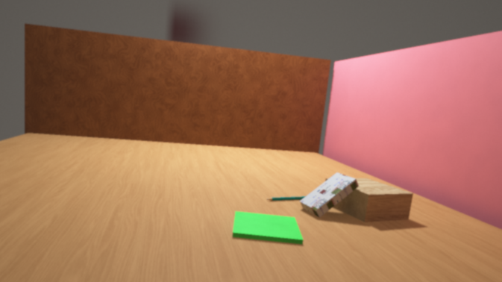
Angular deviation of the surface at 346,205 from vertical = 0 deg
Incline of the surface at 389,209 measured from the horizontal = 90 deg
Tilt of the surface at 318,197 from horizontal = 35 deg
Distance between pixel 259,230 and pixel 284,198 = 22 cm
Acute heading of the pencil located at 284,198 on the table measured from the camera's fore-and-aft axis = 62 deg
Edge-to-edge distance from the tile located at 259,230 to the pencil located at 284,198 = 11 cm
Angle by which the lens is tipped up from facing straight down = 84 deg
